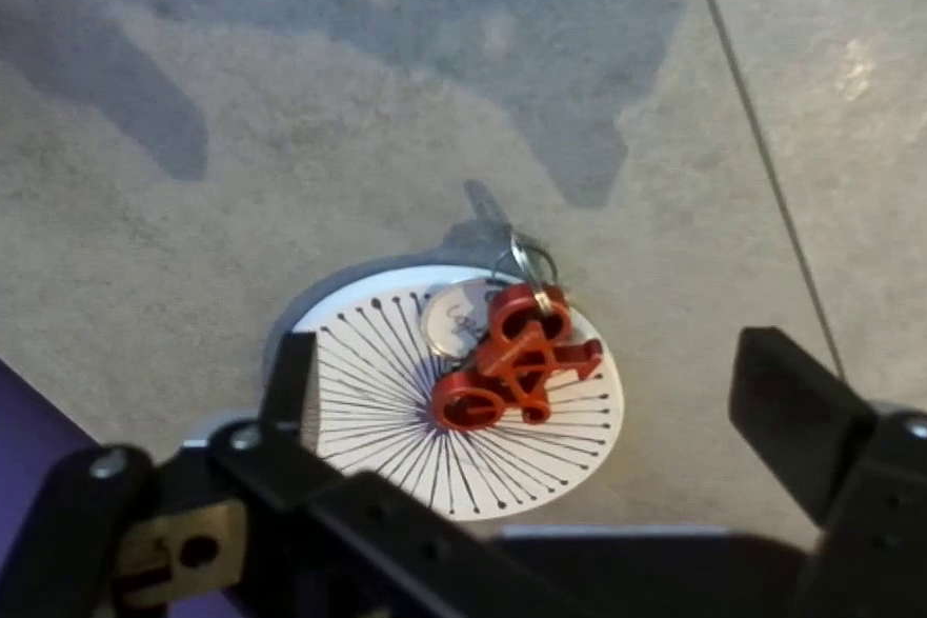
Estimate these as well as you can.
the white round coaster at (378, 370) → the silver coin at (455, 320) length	3 cm
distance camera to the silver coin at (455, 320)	21 cm
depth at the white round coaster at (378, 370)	22 cm
